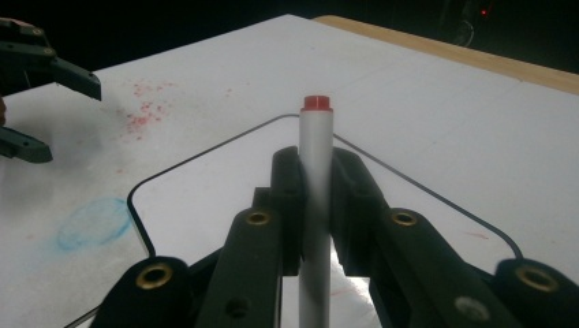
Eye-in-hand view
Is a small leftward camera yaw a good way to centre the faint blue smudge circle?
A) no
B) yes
B
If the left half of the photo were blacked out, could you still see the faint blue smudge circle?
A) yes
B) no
B
